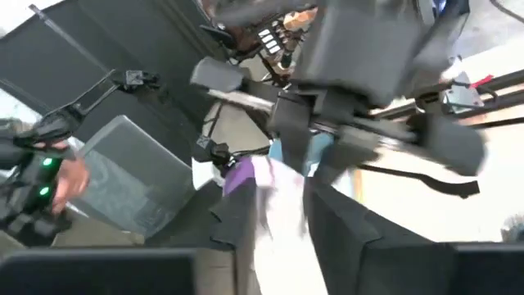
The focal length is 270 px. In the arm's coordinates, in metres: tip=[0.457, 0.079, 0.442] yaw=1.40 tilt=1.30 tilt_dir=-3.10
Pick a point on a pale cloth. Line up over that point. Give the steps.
Pale cloth: at (274, 208)
Spot straight below the gripper: below the picture
Gap right in the picture ≈ -0.011 m
Gap up in the picture ≈ 0.000 m
Picture right, in the arm's axes = (cos(yaw), sin(yaw)) = (cos(1.40), sin(1.40)) = (0.170, 0.985)
Picture up, in the arm's axes = (-sin(yaw), cos(yaw)) = (-0.985, 0.170)
Move = gap right × picture right + gap up × picture up = -0.011 × (0.170, 0.985) + 0.000 × (-0.985, 0.170) = (-0.002, -0.011) m
New position = tip + move = (0.457, 0.079) + (-0.002, -0.011) = (0.455, 0.068) m
Distance to move = √((-0.002)² + (-0.011)²) = 0.011 m
Lined up to begin with (within 0.02 m)? 0.011 < 0.02, so yes
